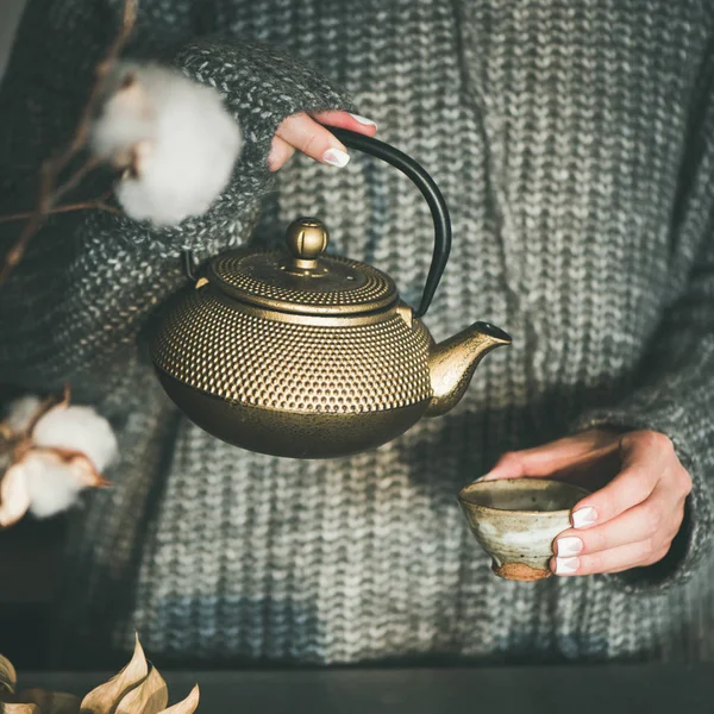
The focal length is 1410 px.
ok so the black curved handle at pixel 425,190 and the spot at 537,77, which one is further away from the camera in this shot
That's the spot at 537,77.

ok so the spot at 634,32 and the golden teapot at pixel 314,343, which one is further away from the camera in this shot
That's the spot at 634,32.

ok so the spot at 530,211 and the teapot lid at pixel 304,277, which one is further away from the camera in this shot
That's the spot at 530,211.

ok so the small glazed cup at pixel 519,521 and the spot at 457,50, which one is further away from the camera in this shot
That's the spot at 457,50.

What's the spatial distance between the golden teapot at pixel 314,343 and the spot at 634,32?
The distance is about 0.393 meters.

